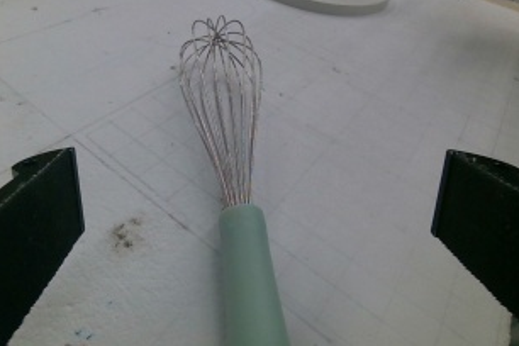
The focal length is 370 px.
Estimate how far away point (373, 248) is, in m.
0.199
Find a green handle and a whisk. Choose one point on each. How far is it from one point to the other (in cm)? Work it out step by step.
Green handle: pixel (253, 312), depth ≈ 14.4 cm
Whisk: pixel (219, 68), depth ≈ 31.1 cm
Gap in the image plane ≈ 13.0 cm
Depth gap = 31.1 - 14.4 = 16.7 cm
Distance = √(gap in the image plane² + depth gap²) = √(13.0² + 16.7²) = 21.2 cm
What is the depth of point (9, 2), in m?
0.344
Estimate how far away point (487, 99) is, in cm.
33.4
